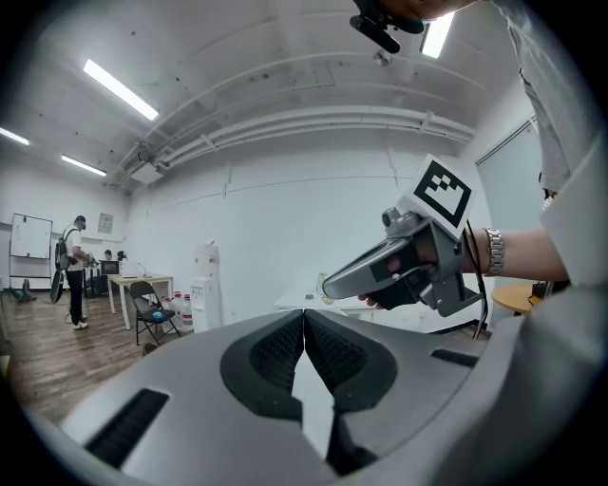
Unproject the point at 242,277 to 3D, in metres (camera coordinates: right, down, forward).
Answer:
(-0.811, 0.505, 1.813)

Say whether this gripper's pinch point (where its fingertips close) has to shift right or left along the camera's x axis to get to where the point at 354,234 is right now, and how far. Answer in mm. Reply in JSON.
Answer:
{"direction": "right", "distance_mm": 604}

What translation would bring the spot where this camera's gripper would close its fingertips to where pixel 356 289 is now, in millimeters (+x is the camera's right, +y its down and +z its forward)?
(48, -2, 31)

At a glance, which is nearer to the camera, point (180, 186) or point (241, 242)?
point (241, 242)

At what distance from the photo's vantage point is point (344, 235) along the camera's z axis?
1.655 meters

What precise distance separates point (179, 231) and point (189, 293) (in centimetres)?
114.0

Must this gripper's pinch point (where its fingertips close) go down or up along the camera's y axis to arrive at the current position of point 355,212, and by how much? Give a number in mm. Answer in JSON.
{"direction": "up", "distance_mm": 396}

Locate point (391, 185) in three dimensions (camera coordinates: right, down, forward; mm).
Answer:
(1157, -715, 1628)

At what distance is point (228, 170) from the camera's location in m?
2.083

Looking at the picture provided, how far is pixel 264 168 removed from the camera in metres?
1.963

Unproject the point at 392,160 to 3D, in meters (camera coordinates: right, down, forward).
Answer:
(1.257, -1.115, 1.664)

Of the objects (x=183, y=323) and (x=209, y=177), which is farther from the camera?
(x=209, y=177)

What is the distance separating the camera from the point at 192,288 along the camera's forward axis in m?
1.613

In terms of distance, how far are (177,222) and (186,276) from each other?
104.2cm

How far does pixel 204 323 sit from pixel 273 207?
184.7 cm

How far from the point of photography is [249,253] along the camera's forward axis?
183.1cm

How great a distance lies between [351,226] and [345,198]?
0.358 meters

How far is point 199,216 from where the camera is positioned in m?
2.068

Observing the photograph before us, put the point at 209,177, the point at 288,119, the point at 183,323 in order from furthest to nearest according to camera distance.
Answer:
the point at 209,177 → the point at 183,323 → the point at 288,119

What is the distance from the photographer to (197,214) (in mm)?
2086

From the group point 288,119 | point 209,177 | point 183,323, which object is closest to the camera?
point 288,119

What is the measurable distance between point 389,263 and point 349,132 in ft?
8.076

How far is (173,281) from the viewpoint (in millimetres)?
2054

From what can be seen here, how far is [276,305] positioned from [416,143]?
2.893 meters

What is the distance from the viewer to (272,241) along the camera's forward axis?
70.66 inches

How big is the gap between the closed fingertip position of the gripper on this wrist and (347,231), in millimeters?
1638

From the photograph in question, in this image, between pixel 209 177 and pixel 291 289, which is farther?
pixel 209 177
